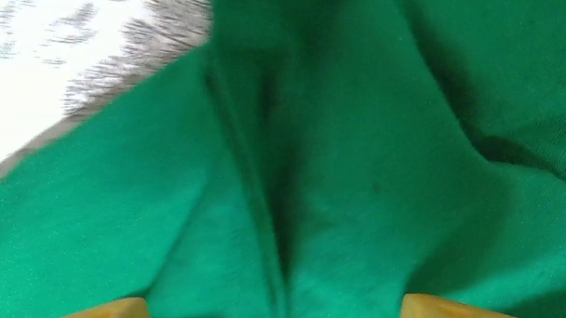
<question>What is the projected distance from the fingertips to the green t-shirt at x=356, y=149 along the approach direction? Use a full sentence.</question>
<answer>Moving straight along its axis, the tool tip reaches the level of the green t-shirt after 3.3 cm.</answer>
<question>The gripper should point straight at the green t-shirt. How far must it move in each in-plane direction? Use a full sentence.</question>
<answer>Along its own axes, the gripper should go toward the green t-shirt by 2.5 cm right and 3.2 cm up.</answer>
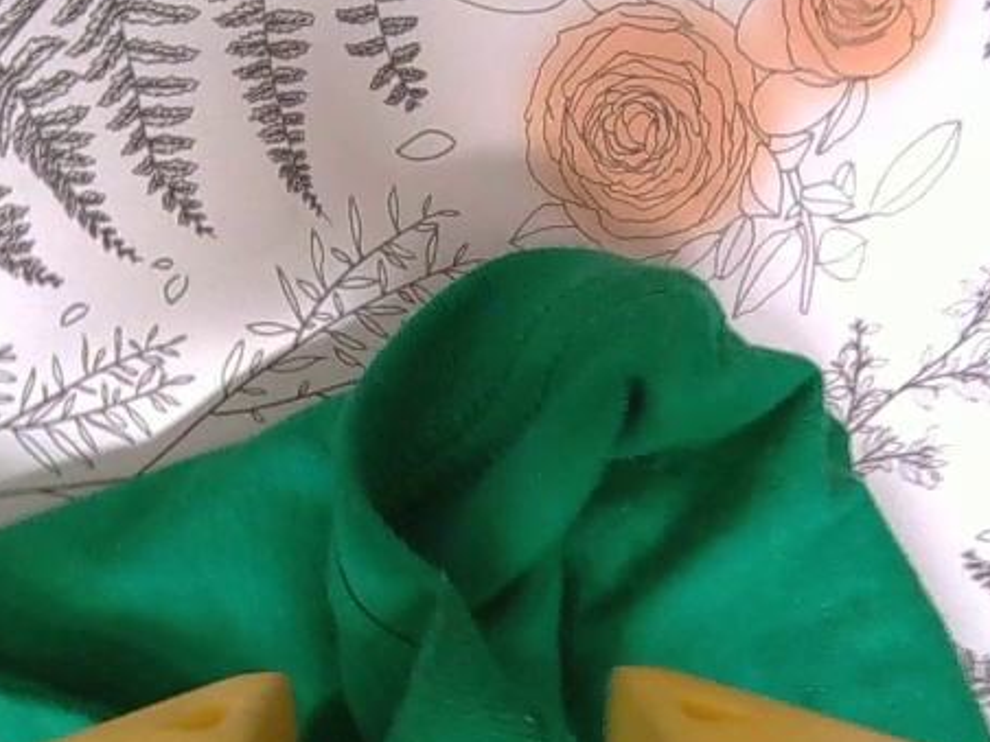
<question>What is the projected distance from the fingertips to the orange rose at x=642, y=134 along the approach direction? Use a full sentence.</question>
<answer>Moving straight along its axis, the tool tip reaches the level of the orange rose at x=642, y=134 after 7.5 cm.</answer>
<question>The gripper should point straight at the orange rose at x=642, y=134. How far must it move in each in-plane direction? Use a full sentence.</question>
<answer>Along its own axes, the gripper should go toward the orange rose at x=642, y=134 by 3.2 cm right and 5.0 cm up.</answer>
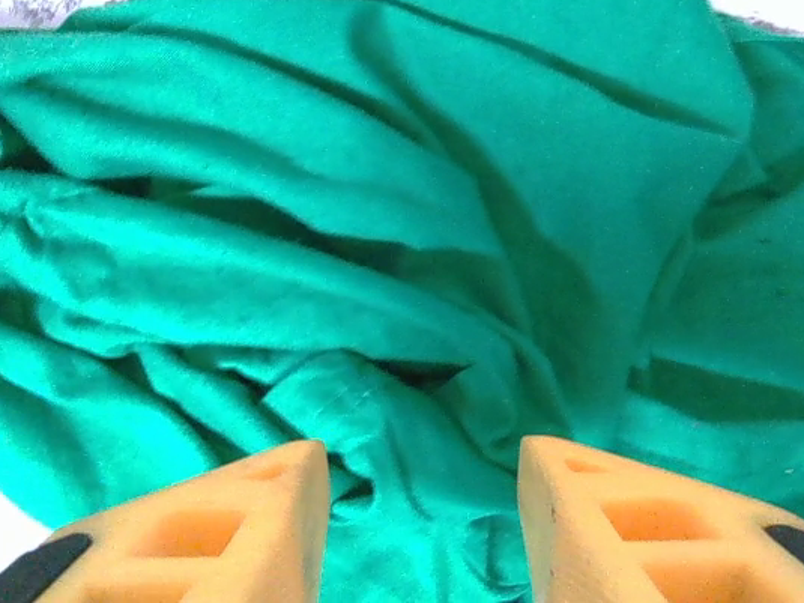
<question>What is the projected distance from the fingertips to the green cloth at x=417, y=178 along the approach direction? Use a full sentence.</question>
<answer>Moving straight along its axis, the tool tip reaches the level of the green cloth after 9.2 cm.</answer>
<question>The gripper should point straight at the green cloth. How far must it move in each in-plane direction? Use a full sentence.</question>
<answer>Along its own axes, the gripper should go toward the green cloth by 0.0 cm left and 1.6 cm up.</answer>
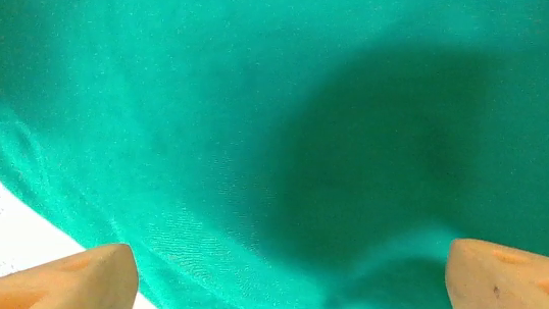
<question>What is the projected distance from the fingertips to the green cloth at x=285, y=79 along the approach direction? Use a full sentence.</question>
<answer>Moving straight along its axis, the tool tip reaches the level of the green cloth after 6.6 cm.</answer>
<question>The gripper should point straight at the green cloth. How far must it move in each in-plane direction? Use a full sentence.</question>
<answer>Along its own axes, the gripper should go toward the green cloth by 0.1 cm left and 2.1 cm up.</answer>
